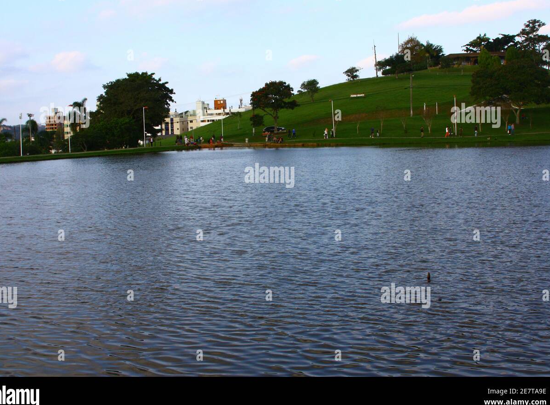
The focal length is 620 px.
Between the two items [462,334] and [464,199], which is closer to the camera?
[462,334]

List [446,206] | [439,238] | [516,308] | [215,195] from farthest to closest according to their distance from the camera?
[215,195] > [446,206] > [439,238] > [516,308]

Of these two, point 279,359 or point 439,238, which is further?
point 439,238

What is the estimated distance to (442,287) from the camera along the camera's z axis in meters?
14.1

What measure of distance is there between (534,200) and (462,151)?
135 ft

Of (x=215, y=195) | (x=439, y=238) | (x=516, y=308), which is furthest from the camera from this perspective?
(x=215, y=195)

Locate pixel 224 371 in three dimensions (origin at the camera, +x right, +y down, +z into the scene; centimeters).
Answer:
(-78, 262, 960)

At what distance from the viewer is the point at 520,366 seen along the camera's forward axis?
375 inches

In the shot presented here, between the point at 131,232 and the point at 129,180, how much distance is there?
2412 cm

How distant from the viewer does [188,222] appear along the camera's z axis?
25087 mm

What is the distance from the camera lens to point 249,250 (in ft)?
61.6

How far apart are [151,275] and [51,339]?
196 inches

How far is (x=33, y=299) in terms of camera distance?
45.5 ft

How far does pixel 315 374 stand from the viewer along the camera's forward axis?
9419mm

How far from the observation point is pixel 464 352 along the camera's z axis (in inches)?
400

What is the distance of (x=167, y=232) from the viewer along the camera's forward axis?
74.1ft

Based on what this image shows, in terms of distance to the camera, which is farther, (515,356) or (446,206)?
(446,206)

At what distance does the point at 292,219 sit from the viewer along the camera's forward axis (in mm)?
24701

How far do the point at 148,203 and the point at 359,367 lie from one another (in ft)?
77.6

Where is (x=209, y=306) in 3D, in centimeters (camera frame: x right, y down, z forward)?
(-139, 219, 1303)

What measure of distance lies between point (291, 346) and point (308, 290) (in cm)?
349

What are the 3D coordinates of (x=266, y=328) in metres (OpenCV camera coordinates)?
(-0.17, 2.35, 11.54)
